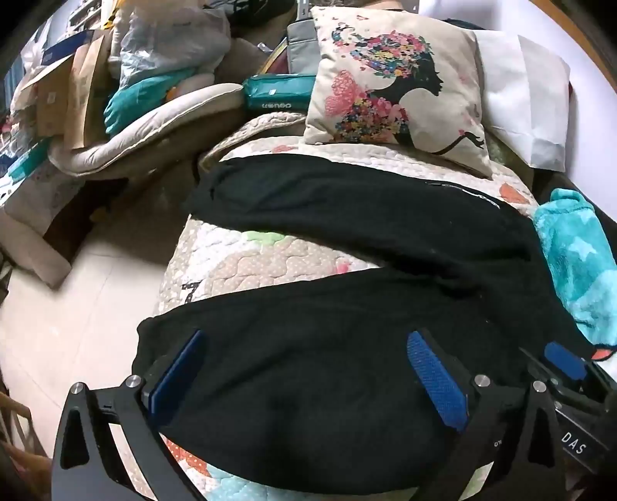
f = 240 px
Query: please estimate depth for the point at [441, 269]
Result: about 20.1 cm
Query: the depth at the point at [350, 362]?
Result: about 16.4 cm
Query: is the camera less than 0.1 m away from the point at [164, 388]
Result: yes
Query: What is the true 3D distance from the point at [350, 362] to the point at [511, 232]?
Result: about 28.6 cm
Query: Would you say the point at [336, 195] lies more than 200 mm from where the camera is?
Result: yes
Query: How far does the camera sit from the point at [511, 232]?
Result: about 23.7 cm
